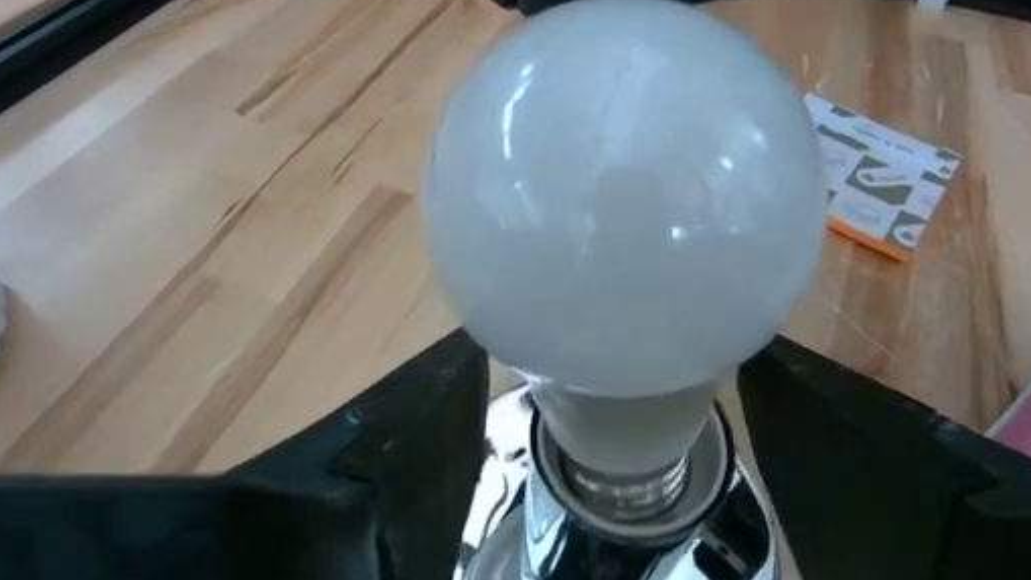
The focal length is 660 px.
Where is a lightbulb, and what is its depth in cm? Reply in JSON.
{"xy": [622, 183], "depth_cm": 6.6}
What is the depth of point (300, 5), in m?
0.375
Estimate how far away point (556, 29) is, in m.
0.074
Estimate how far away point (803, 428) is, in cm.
8.1
